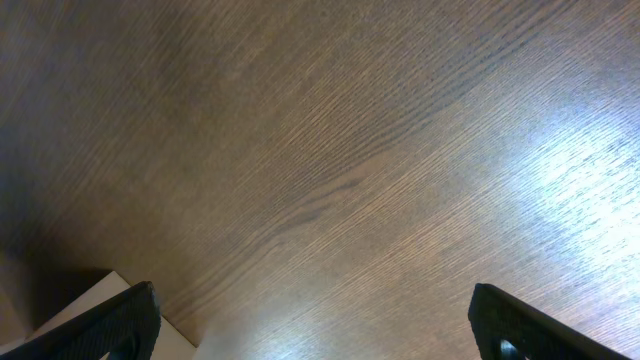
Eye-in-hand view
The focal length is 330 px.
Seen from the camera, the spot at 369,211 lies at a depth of 290mm.
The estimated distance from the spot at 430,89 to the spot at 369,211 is 114mm.
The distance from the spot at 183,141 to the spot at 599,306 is 402mm.
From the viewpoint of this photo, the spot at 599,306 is 287mm away.
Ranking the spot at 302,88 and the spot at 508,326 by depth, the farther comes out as the spot at 302,88.
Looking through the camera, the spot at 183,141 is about 294mm away.
